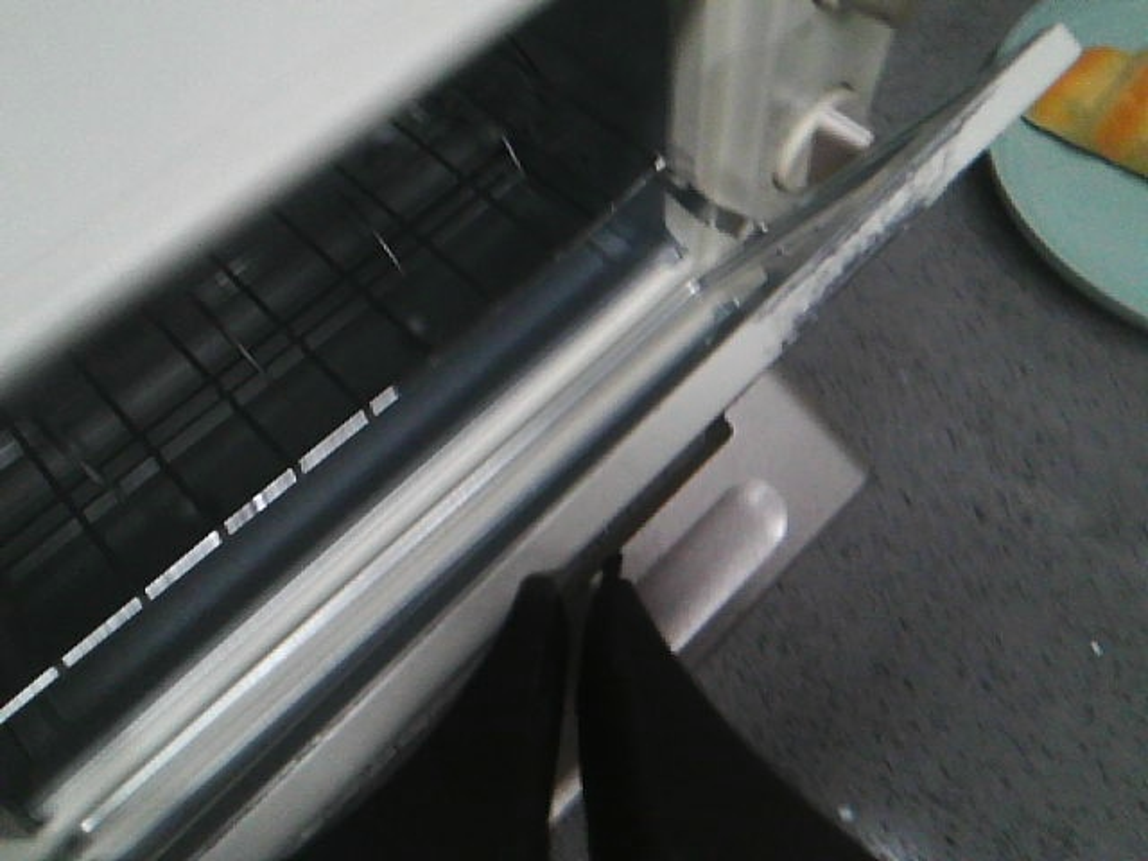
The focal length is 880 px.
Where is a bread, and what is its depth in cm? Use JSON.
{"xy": [1095, 108], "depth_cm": 34.1}
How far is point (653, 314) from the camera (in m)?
0.299
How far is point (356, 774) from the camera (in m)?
0.183
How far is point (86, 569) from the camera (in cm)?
28.9
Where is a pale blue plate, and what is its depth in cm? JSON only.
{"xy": [1082, 207], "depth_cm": 33.6}
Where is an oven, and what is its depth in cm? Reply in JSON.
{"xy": [289, 506], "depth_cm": 29.0}
